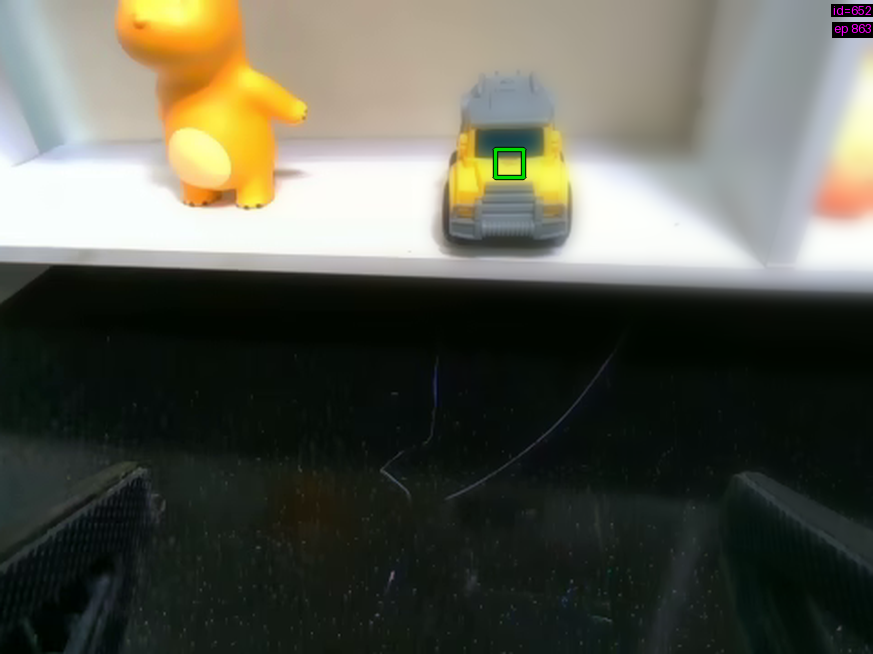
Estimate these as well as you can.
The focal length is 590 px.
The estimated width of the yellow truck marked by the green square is 5.3 cm.
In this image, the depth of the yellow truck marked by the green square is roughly 27.2 cm.
